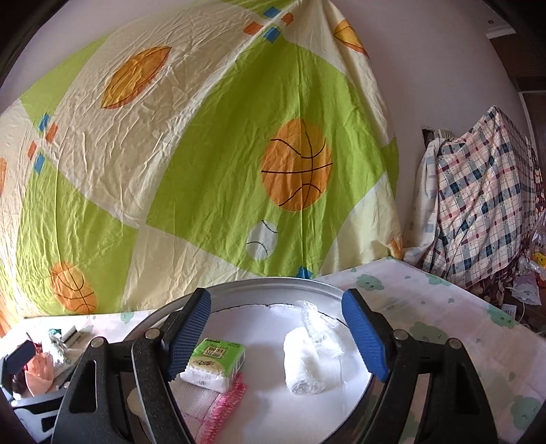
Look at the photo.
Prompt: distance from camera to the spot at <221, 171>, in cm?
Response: ~34.1 centimetres

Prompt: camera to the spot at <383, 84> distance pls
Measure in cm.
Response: ~36.0 centimetres

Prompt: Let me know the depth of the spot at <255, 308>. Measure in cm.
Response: ~30.8 centimetres

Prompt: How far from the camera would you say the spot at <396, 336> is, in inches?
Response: ~2.8 inches

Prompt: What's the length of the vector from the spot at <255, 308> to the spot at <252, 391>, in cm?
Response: ~14.8 centimetres

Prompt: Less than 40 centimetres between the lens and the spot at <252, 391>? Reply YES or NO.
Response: YES

